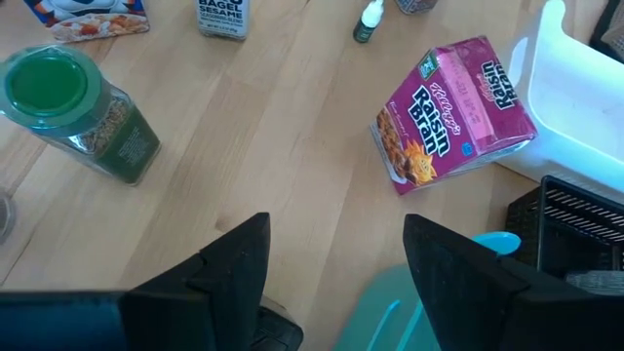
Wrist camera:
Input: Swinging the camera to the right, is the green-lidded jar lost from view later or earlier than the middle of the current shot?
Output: Earlier
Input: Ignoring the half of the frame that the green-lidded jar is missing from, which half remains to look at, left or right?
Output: Left
